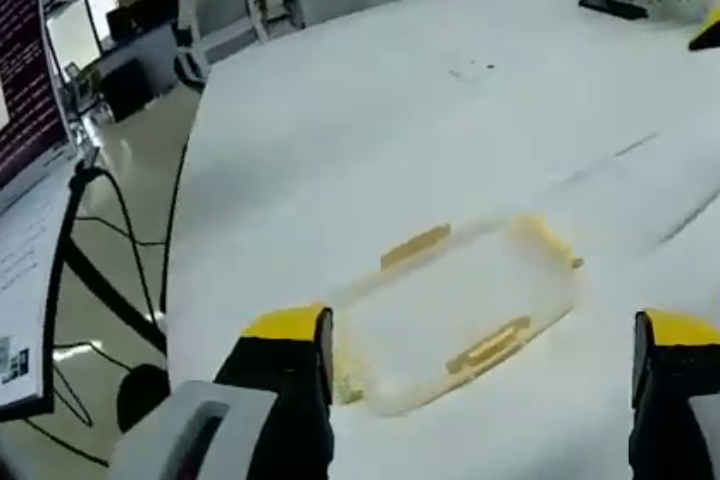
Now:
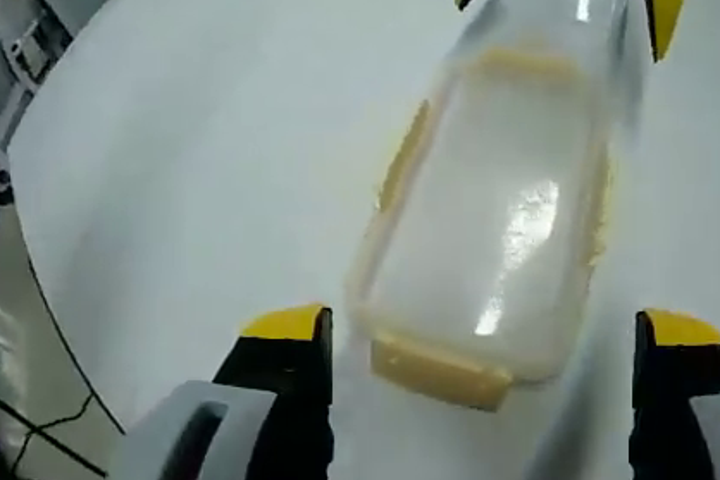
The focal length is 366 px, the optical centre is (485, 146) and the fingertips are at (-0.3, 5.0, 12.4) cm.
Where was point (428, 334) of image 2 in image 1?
[370, 369]
